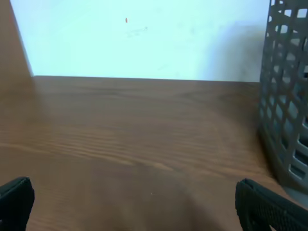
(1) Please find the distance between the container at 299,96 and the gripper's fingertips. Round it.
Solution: around 22 centimeters
